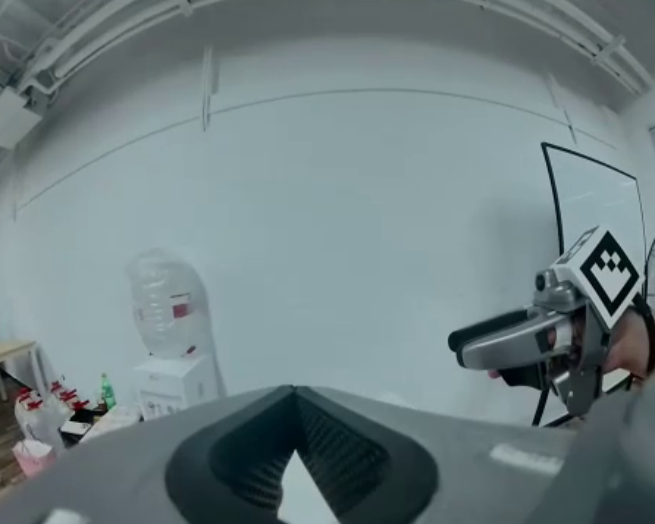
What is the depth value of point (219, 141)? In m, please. 1.00
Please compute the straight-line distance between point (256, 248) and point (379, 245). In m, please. 0.57
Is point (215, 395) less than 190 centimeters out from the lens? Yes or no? Yes.
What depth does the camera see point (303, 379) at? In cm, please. 99
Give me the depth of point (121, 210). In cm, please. 99
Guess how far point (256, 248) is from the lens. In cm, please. 100
